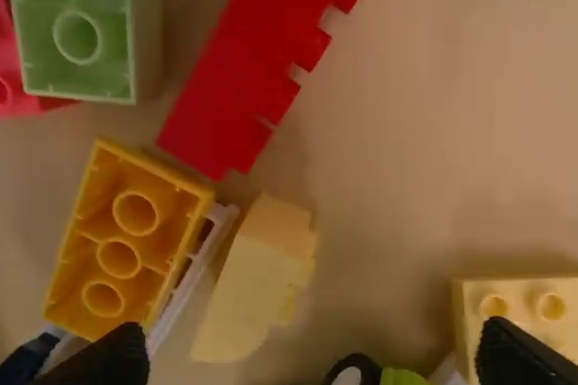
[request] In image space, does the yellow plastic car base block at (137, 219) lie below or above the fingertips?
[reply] above
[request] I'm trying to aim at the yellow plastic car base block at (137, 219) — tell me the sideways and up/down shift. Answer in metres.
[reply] left by 0.050 / up by 0.011
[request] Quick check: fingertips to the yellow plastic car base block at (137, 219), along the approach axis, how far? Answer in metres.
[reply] 0.036
